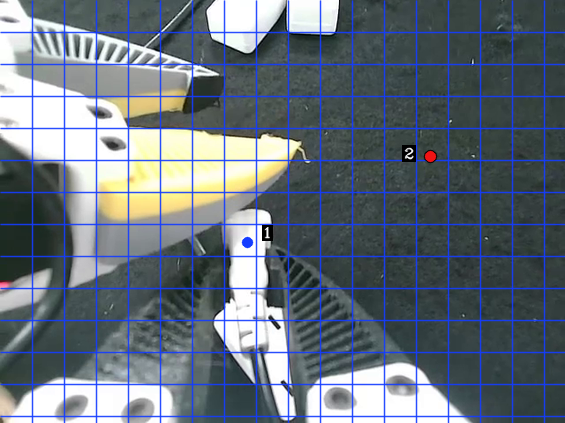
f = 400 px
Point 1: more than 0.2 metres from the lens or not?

Nope.

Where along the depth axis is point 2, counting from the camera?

0.209 metres.

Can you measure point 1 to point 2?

Roughly 0.130 metres in a straight line.

